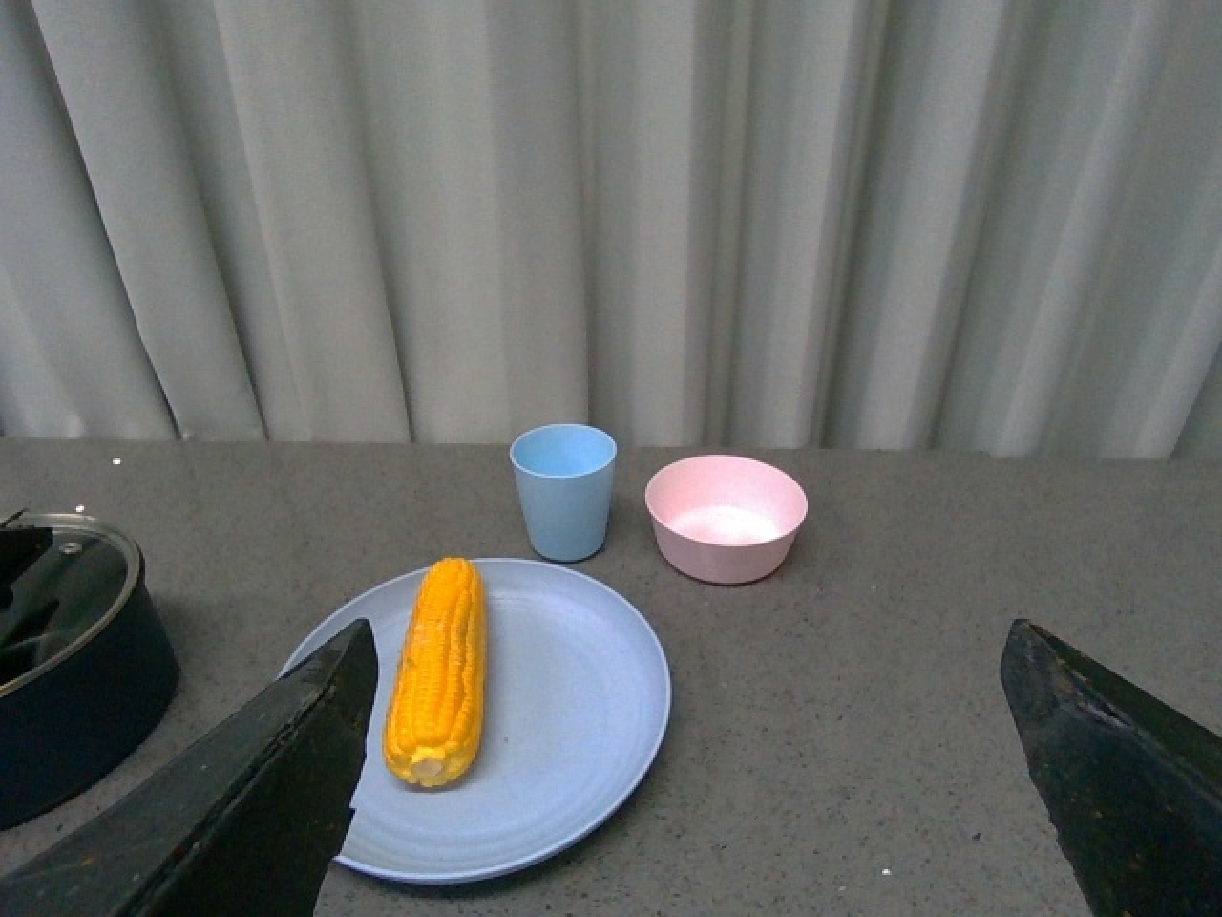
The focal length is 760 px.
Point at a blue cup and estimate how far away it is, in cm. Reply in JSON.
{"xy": [562, 459], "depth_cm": 58.9}
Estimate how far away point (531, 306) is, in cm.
65.6
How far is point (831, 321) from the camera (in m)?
0.690
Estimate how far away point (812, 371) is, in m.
0.700
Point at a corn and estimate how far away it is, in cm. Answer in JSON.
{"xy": [434, 721], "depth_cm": 38.0}
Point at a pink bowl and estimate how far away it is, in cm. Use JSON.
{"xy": [728, 514], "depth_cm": 61.4}
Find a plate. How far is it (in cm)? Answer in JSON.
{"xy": [579, 673], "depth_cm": 46.6}
